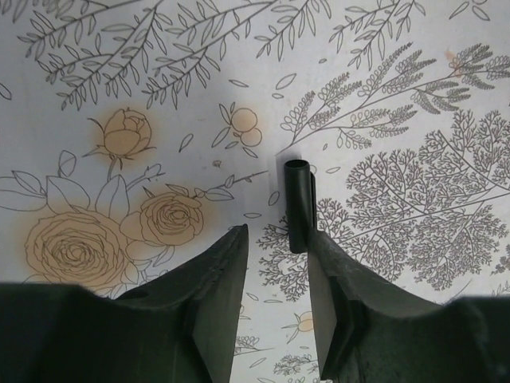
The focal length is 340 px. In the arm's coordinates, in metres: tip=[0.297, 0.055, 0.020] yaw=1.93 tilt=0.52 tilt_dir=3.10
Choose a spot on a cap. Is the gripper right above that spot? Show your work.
Cap: at (300, 199)
Where the gripper would land: (270, 227)
Error right in the image ≈ 0.012 m
Error up in the image ≈ 0.016 m
Image right, in the arm's axes = (cos(yaw), sin(yaw)) = (cos(1.93), sin(1.93)) = (-0.352, 0.936)
Image up, in the arm's axes = (-sin(yaw), cos(yaw)) = (-0.936, -0.352)
Move = error right · image right + error up · image up = 0.012 · (-0.352, 0.936) + 0.016 · (-0.936, -0.352) = (-0.019, 0.006) m
Target = tip + move = (0.297, 0.055) + (-0.019, 0.006) = (0.278, 0.061) m
Distance to move = √((-0.019)² + 0.006²) = 0.01992 m
Lined up (within 0.02 m)? 0.01992 < 0.02, so yes
